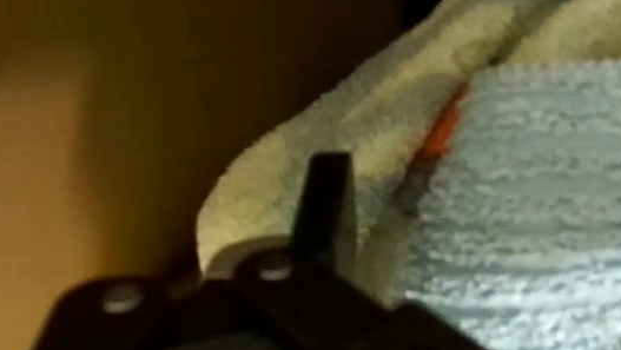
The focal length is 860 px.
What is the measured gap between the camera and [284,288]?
0.115m

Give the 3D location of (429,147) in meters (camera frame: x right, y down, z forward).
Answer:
(0.025, -0.006, 0.176)

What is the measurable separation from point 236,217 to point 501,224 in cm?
6.9

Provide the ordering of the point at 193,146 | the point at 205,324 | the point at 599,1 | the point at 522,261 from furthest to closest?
1. the point at 193,146
2. the point at 599,1
3. the point at 522,261
4. the point at 205,324

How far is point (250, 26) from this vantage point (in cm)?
27.3

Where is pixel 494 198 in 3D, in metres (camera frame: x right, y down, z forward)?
(0.031, 0.004, 0.143)

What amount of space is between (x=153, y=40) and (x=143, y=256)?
0.055 meters

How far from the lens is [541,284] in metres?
0.140

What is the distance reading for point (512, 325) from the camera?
0.462ft

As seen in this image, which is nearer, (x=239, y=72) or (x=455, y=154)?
(x=455, y=154)

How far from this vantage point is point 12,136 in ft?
0.637

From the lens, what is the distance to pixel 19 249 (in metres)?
0.198

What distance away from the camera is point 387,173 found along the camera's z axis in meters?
0.178

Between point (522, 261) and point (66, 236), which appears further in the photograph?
point (66, 236)

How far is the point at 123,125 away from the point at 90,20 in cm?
2.7

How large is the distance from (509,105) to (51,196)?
110mm

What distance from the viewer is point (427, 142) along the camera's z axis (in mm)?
177

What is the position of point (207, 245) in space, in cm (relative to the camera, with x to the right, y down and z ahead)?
(-2.2, 1.5, 19.6)

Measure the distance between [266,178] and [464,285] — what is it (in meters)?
0.065

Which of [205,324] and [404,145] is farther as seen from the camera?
[404,145]

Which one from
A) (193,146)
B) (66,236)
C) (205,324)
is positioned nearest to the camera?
(205,324)

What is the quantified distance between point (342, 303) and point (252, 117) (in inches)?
6.60

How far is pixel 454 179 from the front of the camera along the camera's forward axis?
0.148 meters
